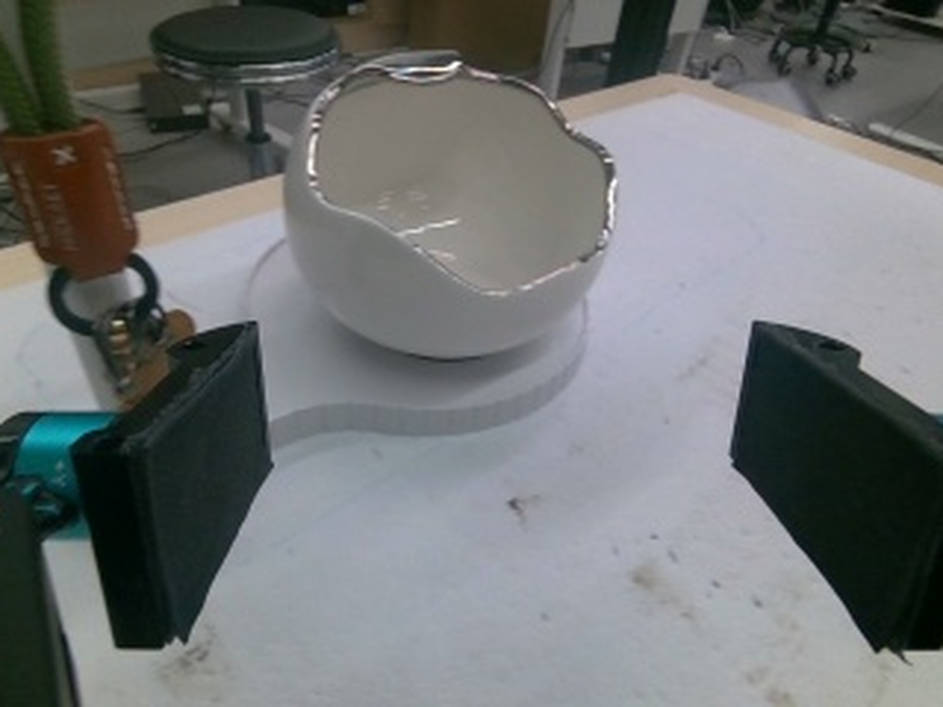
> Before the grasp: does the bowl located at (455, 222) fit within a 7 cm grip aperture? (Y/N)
N.
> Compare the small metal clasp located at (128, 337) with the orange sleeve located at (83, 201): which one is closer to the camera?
Of the small metal clasp located at (128, 337) and the orange sleeve located at (83, 201), the one in front from the camera's view is the orange sleeve.
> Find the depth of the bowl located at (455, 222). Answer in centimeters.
The bowl located at (455, 222) sits 32.2 cm from the camera.
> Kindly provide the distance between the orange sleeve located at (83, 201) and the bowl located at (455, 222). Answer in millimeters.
Straight-line distance, the orange sleeve located at (83, 201) to the bowl located at (455, 222): 197 mm.
